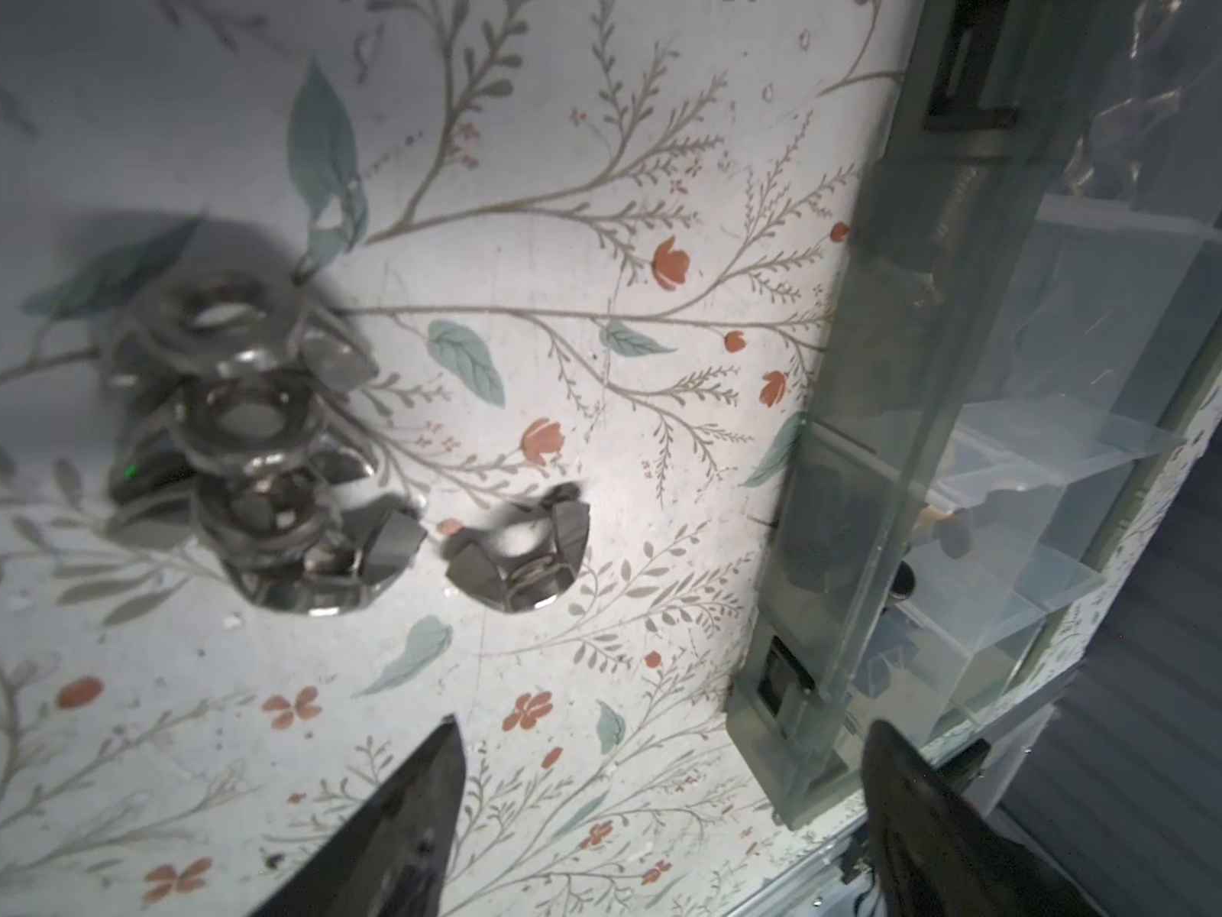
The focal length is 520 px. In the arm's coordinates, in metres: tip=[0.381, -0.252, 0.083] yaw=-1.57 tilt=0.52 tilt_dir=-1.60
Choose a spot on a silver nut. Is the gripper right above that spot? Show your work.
Silver nut: pixel (221, 326)
Spot straight below the gripper: (544, 563)
Offset right in the picture ≈ -0.049 m
Offset up in the picture ≈ 0.068 m
Picture right, in the arm's axes = (cos(yaw), sin(yaw)) = (cos(-1.57), sin(-1.57)) = (0.001, -1.000)
Picture up, in the arm's axes = (-sin(yaw), cos(yaw)) = (1.000, 0.001)
Move = offset right × picture right + offset up × picture up = -0.049 × (0.001, -1.000) + 0.068 × (1.000, 0.001) = (0.068, 0.049) m
Target = tip + move = (0.381, -0.252) + (0.068, 0.049) = (0.449, -0.203) m
Distance to move = √(0.068² + 0.049²) = 0.084 m
Lined up (within 0.02 m)? 0.084 ≥ 0.02, so no
